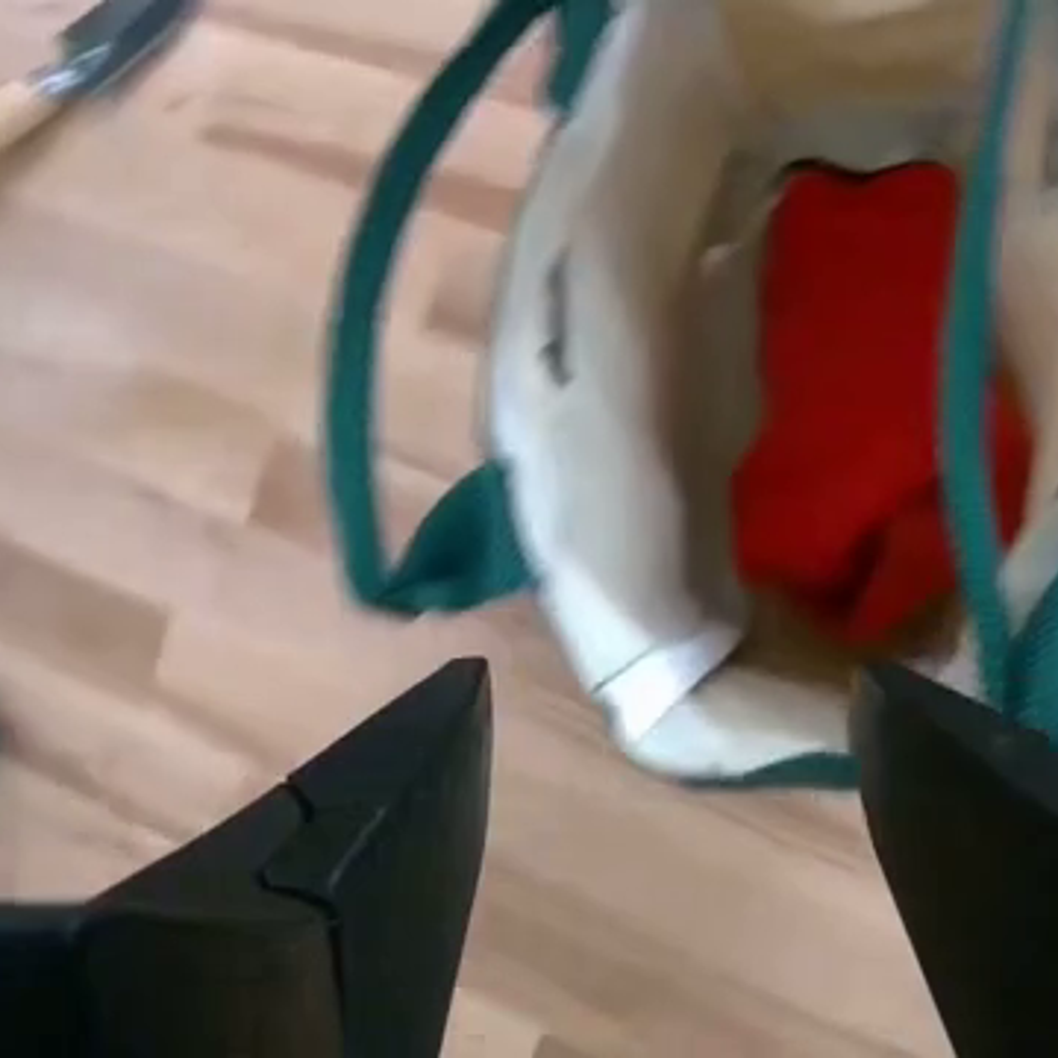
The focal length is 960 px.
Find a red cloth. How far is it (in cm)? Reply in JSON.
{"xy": [836, 498], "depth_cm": 26.0}
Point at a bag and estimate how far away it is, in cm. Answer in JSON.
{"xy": [718, 89], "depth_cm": 26.2}
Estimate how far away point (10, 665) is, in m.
0.399
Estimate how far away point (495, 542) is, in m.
0.182
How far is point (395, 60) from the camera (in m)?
0.354
